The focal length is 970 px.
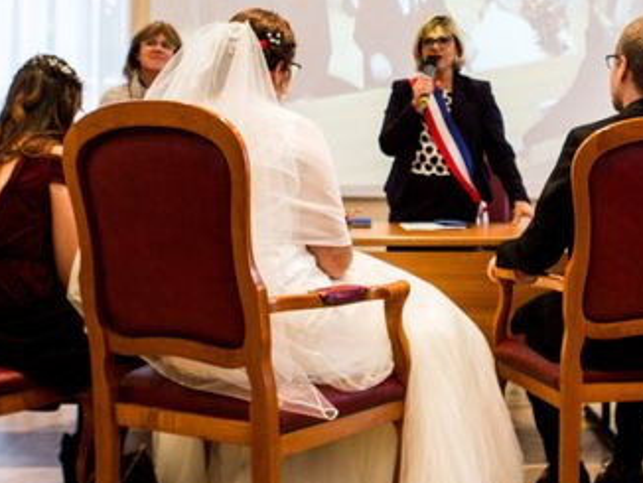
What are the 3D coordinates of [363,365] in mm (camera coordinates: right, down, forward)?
(95, 267, 2149)

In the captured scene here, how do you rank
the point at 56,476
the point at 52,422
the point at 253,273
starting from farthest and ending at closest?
the point at 52,422 > the point at 56,476 > the point at 253,273

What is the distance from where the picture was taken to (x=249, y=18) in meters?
2.30

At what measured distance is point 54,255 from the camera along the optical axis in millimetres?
2384

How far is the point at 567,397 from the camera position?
2169 millimetres

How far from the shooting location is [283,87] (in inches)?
94.5

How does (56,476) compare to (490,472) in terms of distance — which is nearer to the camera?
(490,472)

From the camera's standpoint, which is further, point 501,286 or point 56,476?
point 56,476

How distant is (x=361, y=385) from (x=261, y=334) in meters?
0.36

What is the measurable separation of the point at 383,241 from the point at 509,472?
81 centimetres

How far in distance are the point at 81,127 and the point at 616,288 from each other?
1179 mm

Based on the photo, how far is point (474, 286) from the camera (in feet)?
10.1

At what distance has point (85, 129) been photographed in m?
1.92

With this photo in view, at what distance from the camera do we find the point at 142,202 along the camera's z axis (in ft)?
6.35

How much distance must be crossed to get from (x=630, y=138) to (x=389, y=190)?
2064 mm

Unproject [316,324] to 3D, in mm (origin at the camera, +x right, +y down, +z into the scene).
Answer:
(-8, 177, 2147)

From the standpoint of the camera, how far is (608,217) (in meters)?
2.09

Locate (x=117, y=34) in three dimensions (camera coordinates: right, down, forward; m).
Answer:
(-1.23, -1.26, 5.99)

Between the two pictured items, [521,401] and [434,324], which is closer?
[434,324]

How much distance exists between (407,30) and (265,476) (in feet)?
14.1

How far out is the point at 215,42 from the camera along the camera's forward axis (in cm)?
216

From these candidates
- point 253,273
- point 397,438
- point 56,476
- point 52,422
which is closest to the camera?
point 253,273

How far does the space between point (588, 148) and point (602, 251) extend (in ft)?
0.79
